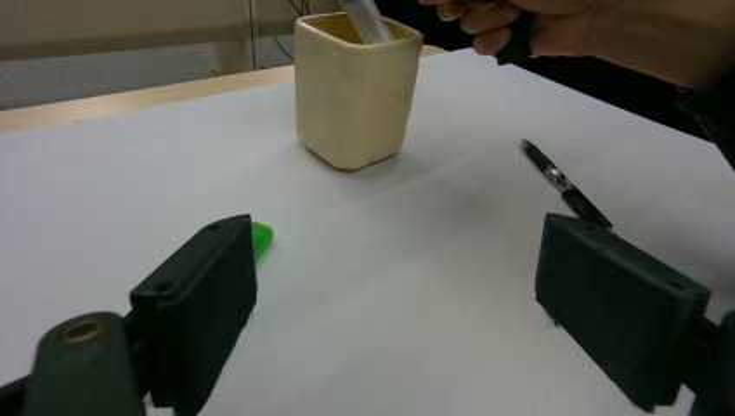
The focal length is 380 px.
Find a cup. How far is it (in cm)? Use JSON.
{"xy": [356, 77], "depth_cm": 27.5}
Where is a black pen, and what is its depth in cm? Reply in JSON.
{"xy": [579, 203], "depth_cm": 32.5}
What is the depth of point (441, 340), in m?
0.221
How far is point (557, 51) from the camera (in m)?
0.249
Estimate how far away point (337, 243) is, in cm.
27.2
